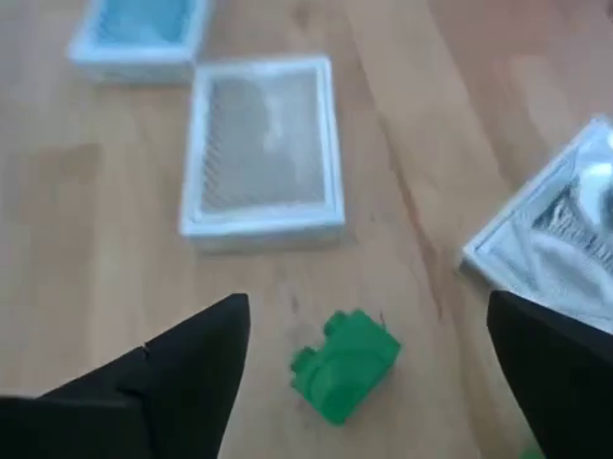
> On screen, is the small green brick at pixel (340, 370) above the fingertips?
No.
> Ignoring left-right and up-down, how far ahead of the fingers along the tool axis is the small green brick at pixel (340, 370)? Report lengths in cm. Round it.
Around 1 cm forward.
